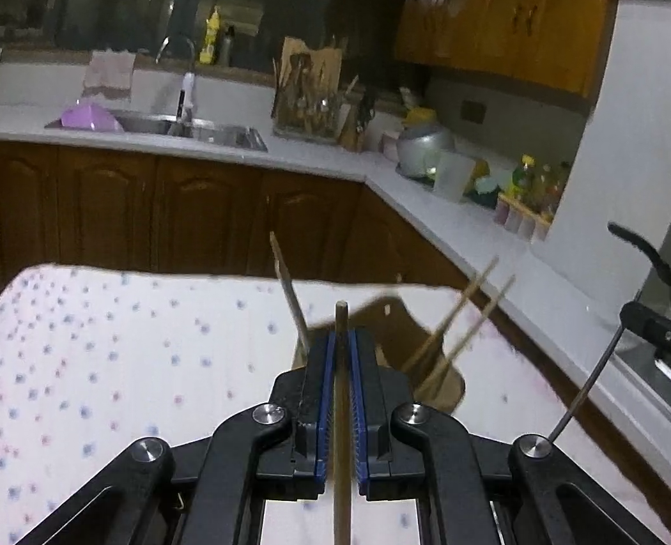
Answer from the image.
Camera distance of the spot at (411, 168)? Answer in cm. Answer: 140.9
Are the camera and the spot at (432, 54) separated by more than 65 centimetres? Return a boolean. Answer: true
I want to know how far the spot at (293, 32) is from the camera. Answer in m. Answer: 1.632
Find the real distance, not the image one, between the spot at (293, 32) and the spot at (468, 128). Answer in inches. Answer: 37.4
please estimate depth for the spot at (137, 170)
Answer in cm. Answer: 111.3
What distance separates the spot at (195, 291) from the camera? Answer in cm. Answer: 56.3
